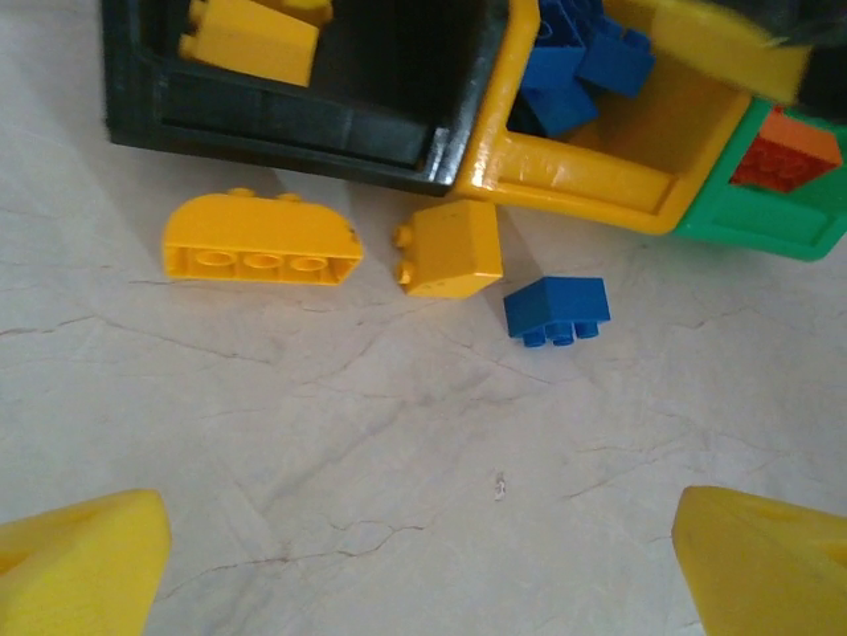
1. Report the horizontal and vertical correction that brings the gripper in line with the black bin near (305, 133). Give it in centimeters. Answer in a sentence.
For a straight-on approach to the black bin near (305, 133), shift the end effector 3.8 centimeters left and 5.2 centimeters up.
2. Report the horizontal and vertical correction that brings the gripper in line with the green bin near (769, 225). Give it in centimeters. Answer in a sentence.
For a straight-on approach to the green bin near (769, 225), shift the end effector 17.8 centimeters right and 0.1 centimeters up.
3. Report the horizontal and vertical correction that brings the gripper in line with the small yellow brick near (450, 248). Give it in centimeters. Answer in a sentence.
For a straight-on approach to the small yellow brick near (450, 248), shift the end effector 1.3 centimeters right and 0.8 centimeters up.
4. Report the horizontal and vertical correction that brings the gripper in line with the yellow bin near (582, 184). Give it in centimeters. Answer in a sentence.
For a straight-on approach to the yellow bin near (582, 184), shift the end effector 7.0 centimeters right and 2.8 centimeters up.
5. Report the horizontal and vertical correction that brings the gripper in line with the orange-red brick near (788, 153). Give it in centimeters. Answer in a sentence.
For a straight-on approach to the orange-red brick near (788, 153), shift the end effector 19.0 centimeters right and 3.4 centimeters up.
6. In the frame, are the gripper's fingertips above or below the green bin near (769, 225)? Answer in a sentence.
In the frame, the gripper's fingertips are below the green bin near (769, 225).
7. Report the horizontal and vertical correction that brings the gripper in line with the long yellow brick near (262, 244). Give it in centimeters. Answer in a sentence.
For a straight-on approach to the long yellow brick near (262, 244), shift the end effector 4.9 centimeters left and 2.1 centimeters up.
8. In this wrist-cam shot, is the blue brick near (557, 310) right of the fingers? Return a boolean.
True
